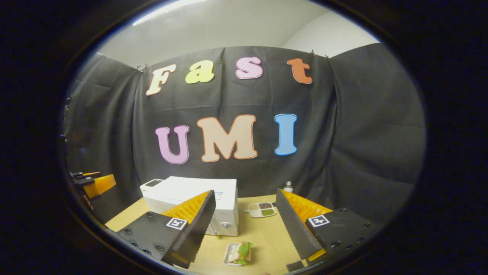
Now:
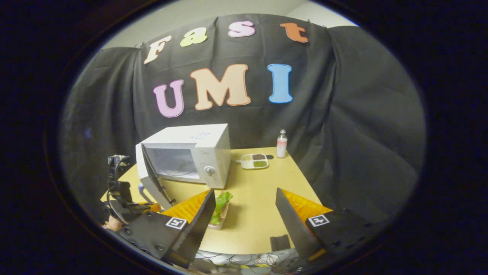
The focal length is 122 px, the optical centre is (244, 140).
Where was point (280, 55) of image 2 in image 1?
[286, 103]
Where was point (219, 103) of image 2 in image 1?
[227, 156]
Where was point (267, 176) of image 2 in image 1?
[275, 223]
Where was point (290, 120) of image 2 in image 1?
[294, 170]
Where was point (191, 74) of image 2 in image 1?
[198, 122]
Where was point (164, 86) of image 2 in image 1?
[167, 129]
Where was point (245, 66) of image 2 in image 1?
[253, 117]
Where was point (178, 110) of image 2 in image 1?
[183, 158]
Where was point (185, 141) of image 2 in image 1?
hidden
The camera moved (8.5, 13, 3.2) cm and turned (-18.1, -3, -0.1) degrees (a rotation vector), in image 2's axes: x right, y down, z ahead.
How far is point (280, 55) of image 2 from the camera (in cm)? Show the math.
In image 1: (286, 103)
Lens distortion: too large to triangulate
Estimated depth: about 57.2 cm
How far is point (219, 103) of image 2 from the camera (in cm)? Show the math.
In image 1: (227, 156)
Lens distortion: too large to triangulate
Estimated depth: about 72.4 cm
